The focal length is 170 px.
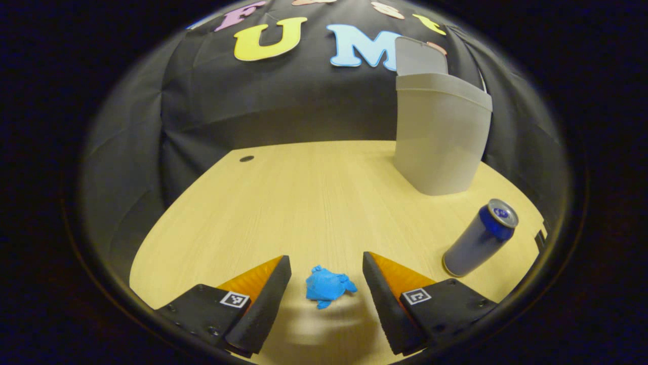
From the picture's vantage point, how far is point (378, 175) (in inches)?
16.96

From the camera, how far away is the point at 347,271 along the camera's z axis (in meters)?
0.190

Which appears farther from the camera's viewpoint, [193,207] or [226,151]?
[226,151]

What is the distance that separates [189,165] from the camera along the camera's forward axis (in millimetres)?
729

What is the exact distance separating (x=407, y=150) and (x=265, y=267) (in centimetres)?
42.4

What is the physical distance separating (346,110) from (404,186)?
48.8 cm

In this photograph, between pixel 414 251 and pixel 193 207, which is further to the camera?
pixel 193 207

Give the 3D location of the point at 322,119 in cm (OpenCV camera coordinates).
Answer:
(0.2, -34.3, 67.6)

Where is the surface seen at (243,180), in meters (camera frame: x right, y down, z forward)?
(-0.235, -0.019, 0.443)

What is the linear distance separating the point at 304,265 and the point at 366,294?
9.7 cm

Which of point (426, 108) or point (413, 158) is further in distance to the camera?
point (413, 158)

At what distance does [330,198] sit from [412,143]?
0.256 meters

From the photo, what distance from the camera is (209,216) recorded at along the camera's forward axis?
29.8 centimetres

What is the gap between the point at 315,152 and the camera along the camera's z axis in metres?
0.613

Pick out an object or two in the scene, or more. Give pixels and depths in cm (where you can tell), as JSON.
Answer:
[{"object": "grey bin", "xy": [440, 134], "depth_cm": 25.3}, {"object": "wooden desk", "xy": [314, 203], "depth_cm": 33.6}, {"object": "crumpled blue paper", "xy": [328, 287], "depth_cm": 13.6}, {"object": "blue pop can", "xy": [481, 239]}]

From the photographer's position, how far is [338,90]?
1.944 feet

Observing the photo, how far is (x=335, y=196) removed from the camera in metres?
0.354

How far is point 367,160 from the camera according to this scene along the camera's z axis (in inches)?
20.68
